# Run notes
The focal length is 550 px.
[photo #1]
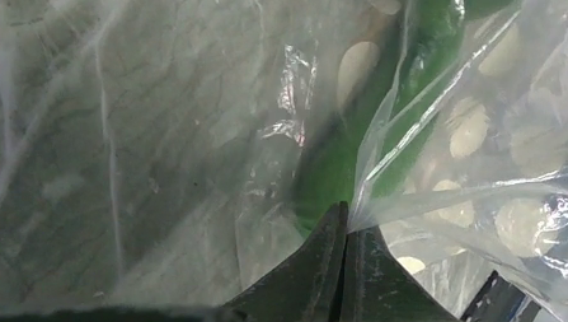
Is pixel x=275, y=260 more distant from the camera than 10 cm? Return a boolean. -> True
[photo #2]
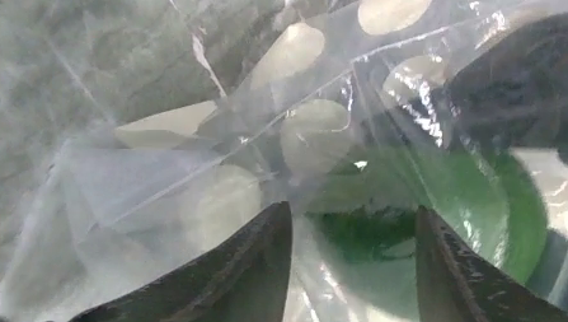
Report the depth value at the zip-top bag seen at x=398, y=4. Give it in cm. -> 21.7 cm.
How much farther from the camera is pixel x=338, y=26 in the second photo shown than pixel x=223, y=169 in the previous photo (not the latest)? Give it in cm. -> 4.3 cm.
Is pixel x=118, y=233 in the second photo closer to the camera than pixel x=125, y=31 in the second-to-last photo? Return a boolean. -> False
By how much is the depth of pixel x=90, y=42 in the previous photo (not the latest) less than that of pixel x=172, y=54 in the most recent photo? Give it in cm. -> 4.8 cm.
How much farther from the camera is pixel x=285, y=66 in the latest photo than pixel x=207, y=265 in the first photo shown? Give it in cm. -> 2.6 cm.
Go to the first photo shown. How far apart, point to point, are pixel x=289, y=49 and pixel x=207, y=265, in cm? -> 7.0 cm.
